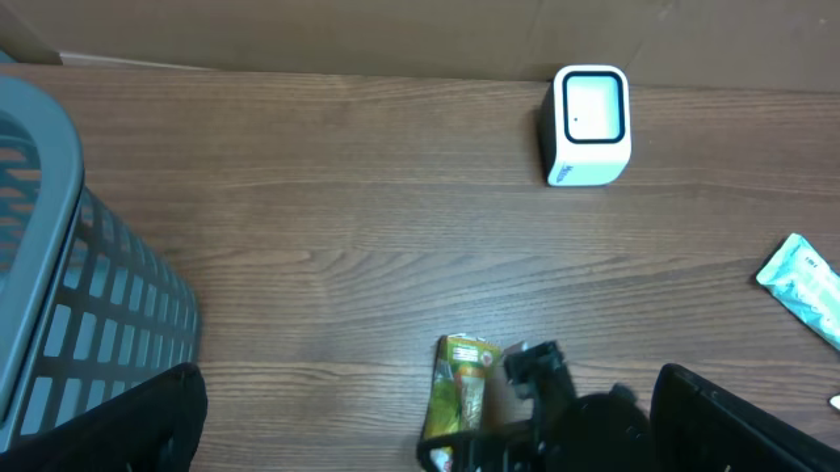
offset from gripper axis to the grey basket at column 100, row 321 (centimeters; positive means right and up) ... -20, -9
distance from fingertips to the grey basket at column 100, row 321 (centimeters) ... 26
